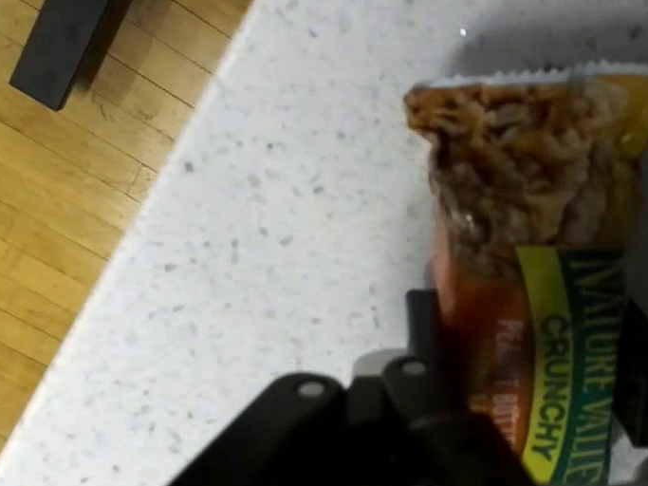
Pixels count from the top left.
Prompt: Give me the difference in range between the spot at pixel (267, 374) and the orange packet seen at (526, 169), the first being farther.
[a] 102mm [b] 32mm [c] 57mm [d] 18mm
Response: c

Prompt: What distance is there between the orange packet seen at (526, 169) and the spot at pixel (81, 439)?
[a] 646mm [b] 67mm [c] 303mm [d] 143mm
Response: d

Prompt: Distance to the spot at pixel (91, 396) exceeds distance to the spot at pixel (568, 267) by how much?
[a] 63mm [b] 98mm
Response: a

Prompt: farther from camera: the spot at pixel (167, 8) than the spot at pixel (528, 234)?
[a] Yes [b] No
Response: a

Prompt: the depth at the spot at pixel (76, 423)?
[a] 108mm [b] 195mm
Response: b

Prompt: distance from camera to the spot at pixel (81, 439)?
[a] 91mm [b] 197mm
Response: b

